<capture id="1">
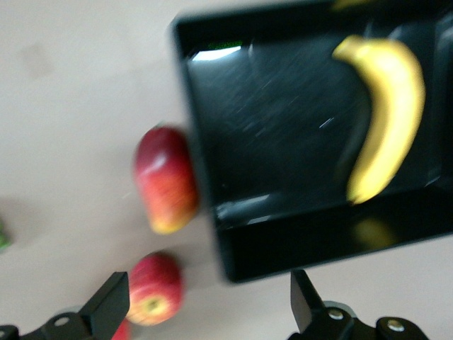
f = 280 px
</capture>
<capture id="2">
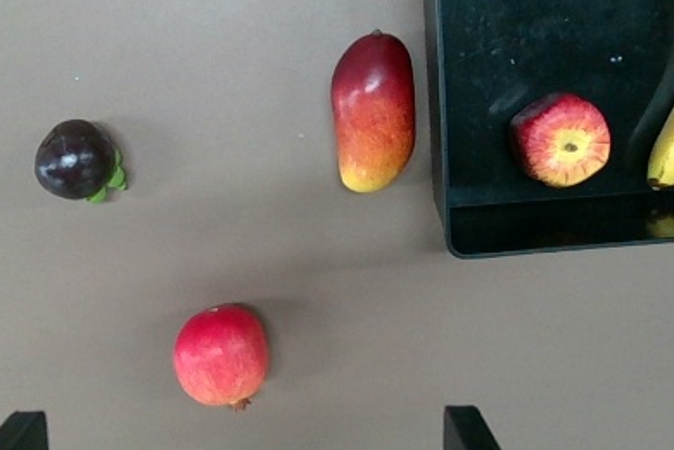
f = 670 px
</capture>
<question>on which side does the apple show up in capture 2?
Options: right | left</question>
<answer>right</answer>
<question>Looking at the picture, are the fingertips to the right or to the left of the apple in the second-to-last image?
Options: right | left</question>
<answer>right</answer>
